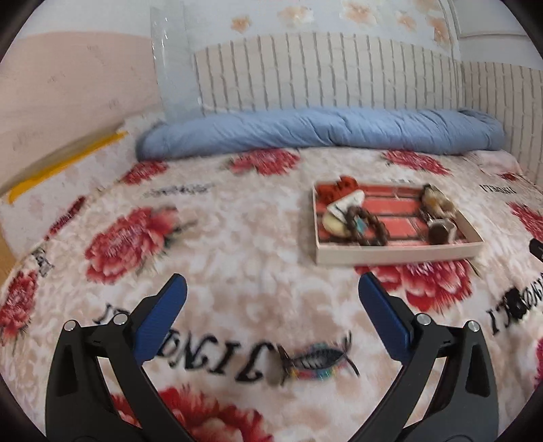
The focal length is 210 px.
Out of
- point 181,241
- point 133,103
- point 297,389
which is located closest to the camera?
point 297,389

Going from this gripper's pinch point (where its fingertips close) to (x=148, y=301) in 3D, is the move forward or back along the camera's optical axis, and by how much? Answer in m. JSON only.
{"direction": "back", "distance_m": 0.054}

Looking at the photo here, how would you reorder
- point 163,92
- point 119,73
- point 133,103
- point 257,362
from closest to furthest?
point 257,362 → point 119,73 → point 133,103 → point 163,92

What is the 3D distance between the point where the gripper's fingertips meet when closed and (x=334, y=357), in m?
0.130

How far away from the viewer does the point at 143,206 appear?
1.725 feet

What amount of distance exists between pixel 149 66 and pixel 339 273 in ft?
4.614

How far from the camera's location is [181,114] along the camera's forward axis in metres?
1.173

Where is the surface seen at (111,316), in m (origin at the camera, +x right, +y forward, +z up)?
(-0.243, 0.223, -0.151)

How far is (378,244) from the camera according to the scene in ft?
1.013

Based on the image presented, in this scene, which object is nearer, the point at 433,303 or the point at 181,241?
the point at 433,303

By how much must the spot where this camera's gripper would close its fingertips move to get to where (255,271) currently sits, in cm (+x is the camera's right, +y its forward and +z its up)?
(-2.3, 16.7, -4.5)

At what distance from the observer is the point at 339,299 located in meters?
0.244

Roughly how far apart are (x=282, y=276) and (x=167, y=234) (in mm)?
256

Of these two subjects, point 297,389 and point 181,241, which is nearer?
point 297,389

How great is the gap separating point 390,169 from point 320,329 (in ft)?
1.816

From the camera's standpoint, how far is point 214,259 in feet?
1.063

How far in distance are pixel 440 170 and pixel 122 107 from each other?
4.623 ft

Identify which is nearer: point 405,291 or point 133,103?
point 405,291

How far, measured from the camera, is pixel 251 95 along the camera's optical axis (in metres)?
1.097

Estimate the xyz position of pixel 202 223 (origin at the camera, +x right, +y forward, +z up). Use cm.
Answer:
(-14.3, 41.9, -1.4)

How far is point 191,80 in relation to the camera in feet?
3.434

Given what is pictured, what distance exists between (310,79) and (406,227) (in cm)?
105.1

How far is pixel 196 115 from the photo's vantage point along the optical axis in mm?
1175

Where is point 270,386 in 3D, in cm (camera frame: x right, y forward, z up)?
(0.0, 15.8, -16.9)

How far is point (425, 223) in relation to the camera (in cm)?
34.3

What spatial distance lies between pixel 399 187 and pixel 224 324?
0.473 metres

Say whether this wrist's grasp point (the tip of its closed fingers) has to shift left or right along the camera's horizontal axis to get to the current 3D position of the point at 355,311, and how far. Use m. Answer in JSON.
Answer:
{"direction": "right", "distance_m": 0.103}
